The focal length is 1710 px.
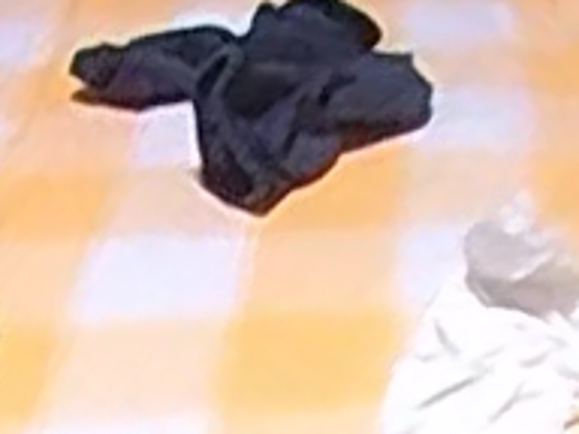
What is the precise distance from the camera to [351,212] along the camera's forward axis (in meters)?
0.945

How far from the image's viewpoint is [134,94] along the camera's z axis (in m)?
1.041

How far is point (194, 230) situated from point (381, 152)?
0.125 metres

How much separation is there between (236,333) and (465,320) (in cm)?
10.9

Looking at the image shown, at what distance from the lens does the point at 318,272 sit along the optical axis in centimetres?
88.0

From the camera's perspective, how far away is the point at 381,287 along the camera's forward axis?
2.797ft

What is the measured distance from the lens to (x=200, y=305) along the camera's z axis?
33.07 inches

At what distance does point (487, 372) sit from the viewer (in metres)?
0.758

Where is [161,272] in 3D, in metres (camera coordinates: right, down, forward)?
(-0.065, 0.029, 0.887)

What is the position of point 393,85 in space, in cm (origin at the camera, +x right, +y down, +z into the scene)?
(6.0, -7.6, 99.8)

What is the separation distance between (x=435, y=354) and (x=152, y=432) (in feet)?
0.432

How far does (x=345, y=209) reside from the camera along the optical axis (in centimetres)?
94.8

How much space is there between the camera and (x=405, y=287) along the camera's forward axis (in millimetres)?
849

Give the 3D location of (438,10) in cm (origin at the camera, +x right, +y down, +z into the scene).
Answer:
(10.9, -15.2, 125.4)

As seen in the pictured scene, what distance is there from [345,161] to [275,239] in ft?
0.255

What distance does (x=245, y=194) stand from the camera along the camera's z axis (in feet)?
3.041
